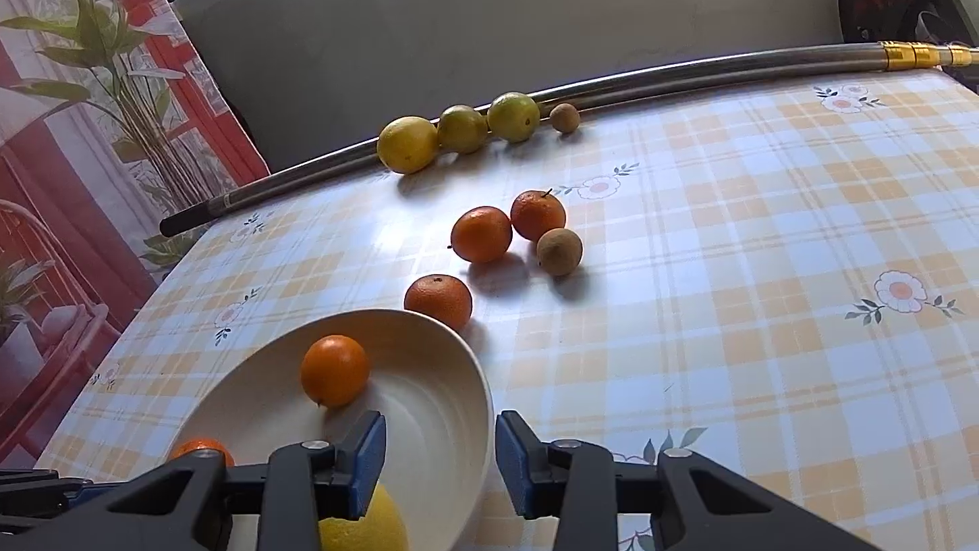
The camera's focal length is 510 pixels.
<question>Starting a slow upward pan at the bottom of the picture, which would a viewer see before the other: the small brown fruit @ (561, 246) or the orange @ (336, 365)?</question>
<answer>The orange.</answer>
<question>Turn this picture upside down. Is the small brown fruit @ (561, 246) then on the left or right of the orange @ (336, 365)?</question>
<answer>Left.</answer>
<question>Reading this photo left to right like a line of text, which comes first, the orange @ (336, 365) or the small brown fruit @ (561, 246)?</question>
<answer>The orange.</answer>
<question>If y increases upward from the bottom of the image, is the y of the orange @ (336, 365) minus the y of the small brown fruit @ (561, 246) negative or positive?</question>
<answer>Negative.</answer>
